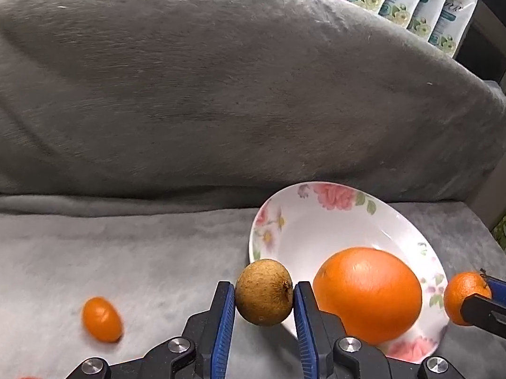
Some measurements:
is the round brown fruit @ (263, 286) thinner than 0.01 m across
No.

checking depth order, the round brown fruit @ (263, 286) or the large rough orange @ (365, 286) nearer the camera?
The round brown fruit.

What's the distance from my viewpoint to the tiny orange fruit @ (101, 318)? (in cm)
14.2 cm.

